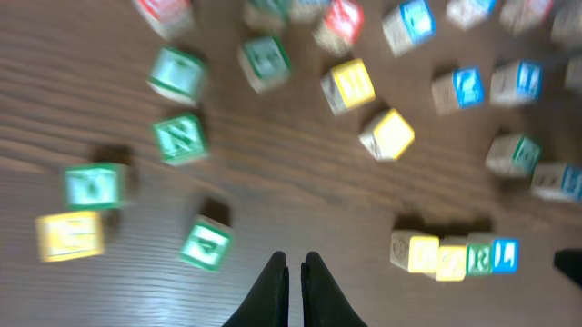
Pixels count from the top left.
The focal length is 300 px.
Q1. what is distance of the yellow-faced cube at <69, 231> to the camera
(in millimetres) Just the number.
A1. 194

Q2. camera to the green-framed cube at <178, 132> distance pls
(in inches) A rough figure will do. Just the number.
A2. 8

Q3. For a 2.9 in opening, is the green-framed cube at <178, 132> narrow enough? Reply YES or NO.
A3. YES

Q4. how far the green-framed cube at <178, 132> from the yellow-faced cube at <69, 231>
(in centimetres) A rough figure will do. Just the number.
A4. 10

